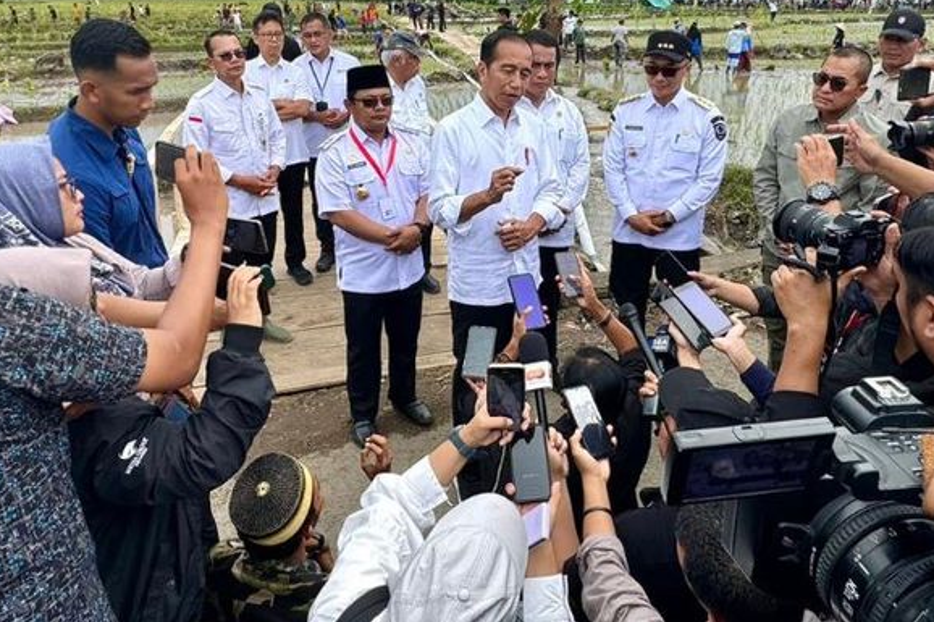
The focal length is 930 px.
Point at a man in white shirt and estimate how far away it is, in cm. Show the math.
Position in the image: (490, 205)
Edge pixels: (467, 491), (506, 31)
Size in the image = sqrt((506 - 467)**2 + (491 - 31)**2) = 462 px
Actual size ~ 147.1 cm
Distance from the camera = focal length * actual size / size in the image = 930 * 147.1 / 462 = 296.1 cm
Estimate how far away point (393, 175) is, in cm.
307.7
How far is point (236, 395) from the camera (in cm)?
150.7
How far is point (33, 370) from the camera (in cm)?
115.7
